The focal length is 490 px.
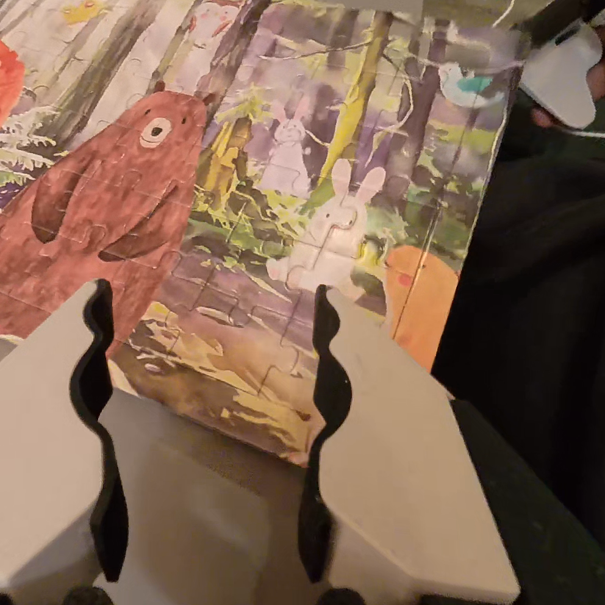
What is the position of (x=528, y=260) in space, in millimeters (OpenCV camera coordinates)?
(87, -16, 218)

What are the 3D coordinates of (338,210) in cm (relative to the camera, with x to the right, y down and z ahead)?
(1.3, -3.9, 22.4)

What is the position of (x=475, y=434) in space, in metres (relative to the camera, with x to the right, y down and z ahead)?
(0.029, 0.023, 0.089)

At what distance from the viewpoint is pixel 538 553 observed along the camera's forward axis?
0.229 ft

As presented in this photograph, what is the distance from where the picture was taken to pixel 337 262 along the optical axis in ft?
0.687

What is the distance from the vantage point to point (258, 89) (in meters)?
0.261

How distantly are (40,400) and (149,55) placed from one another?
0.781 feet

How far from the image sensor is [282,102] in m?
0.258

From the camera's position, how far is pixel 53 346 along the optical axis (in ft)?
0.319

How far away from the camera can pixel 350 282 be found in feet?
0.673

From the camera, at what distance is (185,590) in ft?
0.457

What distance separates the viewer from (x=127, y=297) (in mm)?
184

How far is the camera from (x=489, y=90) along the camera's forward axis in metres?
0.272
